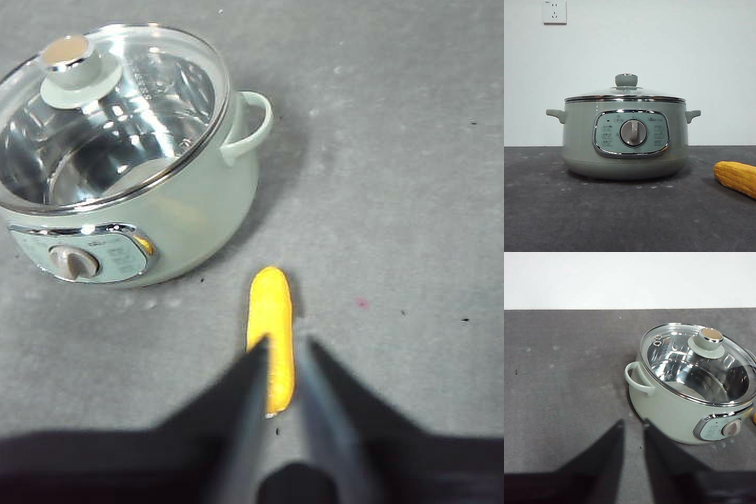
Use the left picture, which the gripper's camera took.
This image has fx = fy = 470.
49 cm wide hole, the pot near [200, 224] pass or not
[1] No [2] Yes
2
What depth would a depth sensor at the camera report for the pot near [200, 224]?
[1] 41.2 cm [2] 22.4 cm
1
